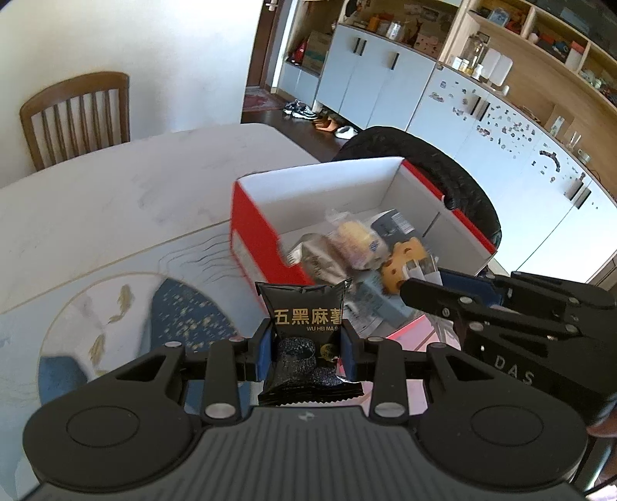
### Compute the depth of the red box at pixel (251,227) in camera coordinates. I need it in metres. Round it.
0.29

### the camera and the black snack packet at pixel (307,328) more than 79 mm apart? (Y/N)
Y

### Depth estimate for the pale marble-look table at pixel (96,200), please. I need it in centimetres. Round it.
36

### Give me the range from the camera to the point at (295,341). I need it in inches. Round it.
5

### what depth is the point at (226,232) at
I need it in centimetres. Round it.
39

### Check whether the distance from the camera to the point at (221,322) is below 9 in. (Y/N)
N

